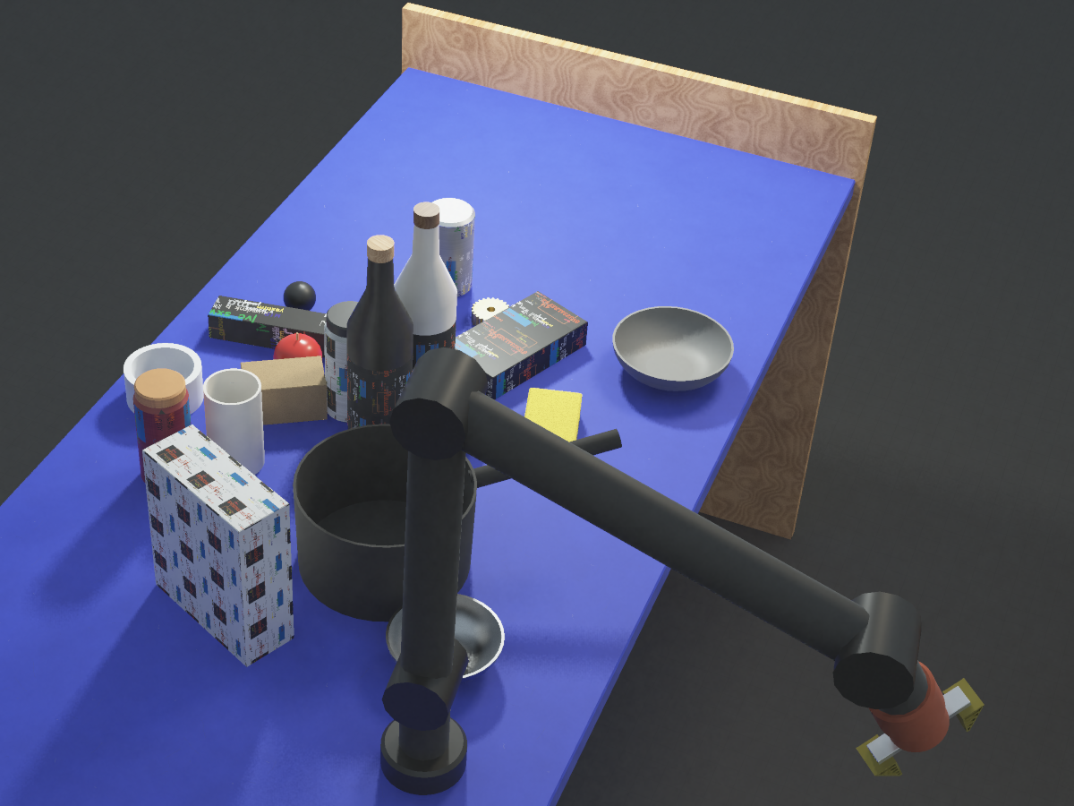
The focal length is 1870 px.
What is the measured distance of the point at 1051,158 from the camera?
168.39 inches

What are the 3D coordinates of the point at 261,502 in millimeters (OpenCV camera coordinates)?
(-277, 100, 1883)

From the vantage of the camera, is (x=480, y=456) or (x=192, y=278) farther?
(x=192, y=278)

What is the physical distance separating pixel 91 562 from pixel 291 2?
281.7 centimetres

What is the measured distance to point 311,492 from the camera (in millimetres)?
2104

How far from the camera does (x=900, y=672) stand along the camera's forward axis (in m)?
1.515

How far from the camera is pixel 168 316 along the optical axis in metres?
3.633

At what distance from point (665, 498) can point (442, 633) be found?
294mm

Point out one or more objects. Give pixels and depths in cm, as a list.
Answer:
- ball (299, 295): 242.3 cm

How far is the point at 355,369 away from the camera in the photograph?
84.35 inches

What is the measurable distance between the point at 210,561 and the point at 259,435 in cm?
28.3

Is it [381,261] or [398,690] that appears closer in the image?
[398,690]

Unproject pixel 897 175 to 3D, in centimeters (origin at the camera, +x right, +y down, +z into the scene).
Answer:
(80.5, -50.9, 418.3)

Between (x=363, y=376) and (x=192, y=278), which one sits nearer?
(x=363, y=376)

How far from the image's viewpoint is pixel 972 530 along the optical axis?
3.293 meters

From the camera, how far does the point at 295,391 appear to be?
7.392 ft

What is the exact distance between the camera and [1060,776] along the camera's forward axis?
2874mm

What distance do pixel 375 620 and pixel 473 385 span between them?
53.4 cm
